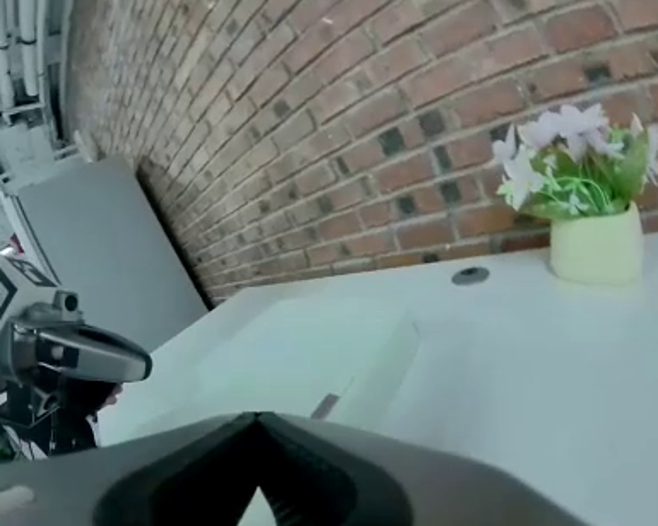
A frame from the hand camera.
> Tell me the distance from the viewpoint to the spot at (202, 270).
about 109.0 cm
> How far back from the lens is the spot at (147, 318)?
about 86.0 cm
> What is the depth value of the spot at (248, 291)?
about 84.6 cm
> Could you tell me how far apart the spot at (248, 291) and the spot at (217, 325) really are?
about 22.1 cm
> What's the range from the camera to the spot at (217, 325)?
about 63.9 cm
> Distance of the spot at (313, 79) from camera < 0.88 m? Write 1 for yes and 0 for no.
1
